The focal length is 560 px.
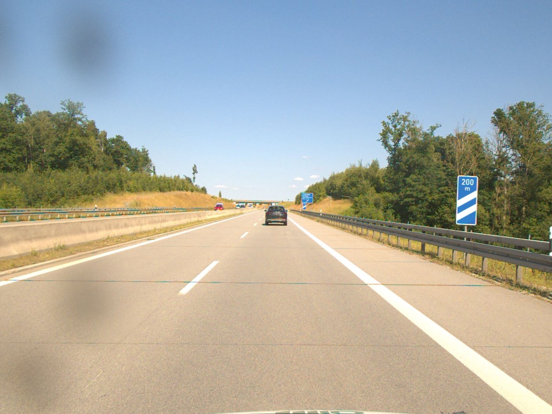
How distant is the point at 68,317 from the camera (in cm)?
770

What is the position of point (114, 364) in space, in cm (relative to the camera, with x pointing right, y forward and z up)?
(-158, 548, -147)

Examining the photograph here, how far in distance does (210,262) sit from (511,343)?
996cm

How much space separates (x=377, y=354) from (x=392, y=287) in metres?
5.01

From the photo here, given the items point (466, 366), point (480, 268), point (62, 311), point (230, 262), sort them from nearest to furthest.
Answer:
point (466, 366) → point (62, 311) → point (480, 268) → point (230, 262)

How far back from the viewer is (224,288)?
1043 cm

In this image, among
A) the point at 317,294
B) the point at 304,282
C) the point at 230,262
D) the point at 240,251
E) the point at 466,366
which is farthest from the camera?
the point at 240,251

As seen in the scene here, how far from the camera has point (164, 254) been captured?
17.5 m

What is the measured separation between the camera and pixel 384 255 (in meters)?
18.0

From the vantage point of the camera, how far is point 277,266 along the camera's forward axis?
14.4 metres

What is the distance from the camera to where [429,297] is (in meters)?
9.56

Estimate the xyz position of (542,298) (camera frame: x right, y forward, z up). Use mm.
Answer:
(4656, 9645, -1529)

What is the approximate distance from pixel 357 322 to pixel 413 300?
223 centimetres

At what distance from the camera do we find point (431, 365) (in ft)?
17.9

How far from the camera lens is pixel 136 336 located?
6.56 metres

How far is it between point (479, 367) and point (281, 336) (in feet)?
7.49

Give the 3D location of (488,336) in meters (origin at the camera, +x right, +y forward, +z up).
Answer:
(2.61, 6.79, -1.51)

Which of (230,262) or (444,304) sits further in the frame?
(230,262)

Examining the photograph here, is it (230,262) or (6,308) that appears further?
(230,262)

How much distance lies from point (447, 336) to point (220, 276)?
20.6 feet

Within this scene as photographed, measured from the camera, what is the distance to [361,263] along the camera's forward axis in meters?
15.4

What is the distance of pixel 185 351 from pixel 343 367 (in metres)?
1.71

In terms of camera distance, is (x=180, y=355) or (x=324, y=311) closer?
(x=180, y=355)
